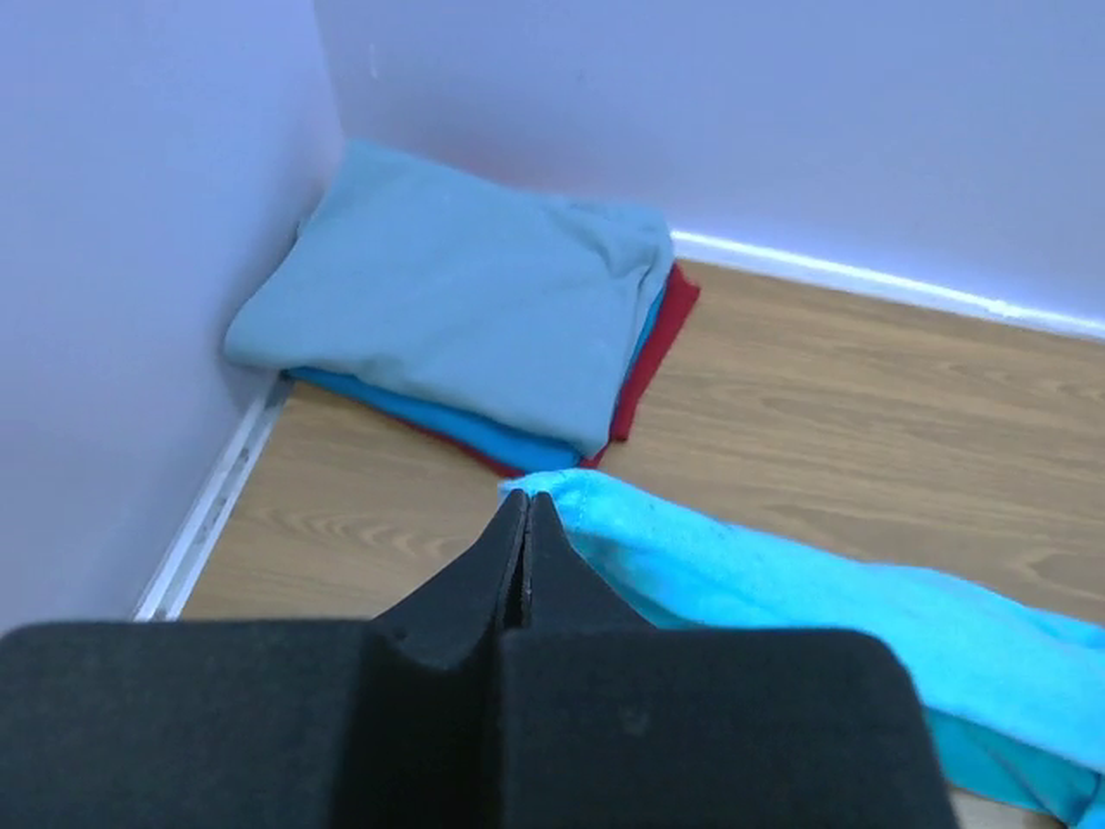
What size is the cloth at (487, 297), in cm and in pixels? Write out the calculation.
Actual span ~ 26.7 cm
Edge pixels: (294, 246), (638, 337)
Span in the image = sqrt((638 - 294)**2 + (337 - 246)**2) = 356 px
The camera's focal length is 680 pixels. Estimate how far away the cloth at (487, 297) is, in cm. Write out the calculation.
Depth = focal length * actual span / span in the image = 680 * 26.7 / 356 = 51.0 cm
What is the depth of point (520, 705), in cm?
3.1
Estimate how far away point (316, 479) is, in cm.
46.6
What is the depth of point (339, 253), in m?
0.501
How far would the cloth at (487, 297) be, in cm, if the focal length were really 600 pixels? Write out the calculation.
Depth = focal length * actual span / span in the image = 600 * 26.7 / 356 = 45.0 cm
